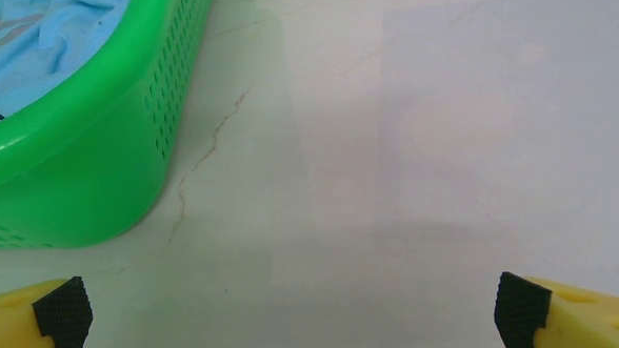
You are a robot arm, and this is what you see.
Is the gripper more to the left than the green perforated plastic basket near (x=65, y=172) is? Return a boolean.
false
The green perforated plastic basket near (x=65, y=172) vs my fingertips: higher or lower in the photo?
higher
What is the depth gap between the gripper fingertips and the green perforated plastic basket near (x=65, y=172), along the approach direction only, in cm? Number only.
3.8
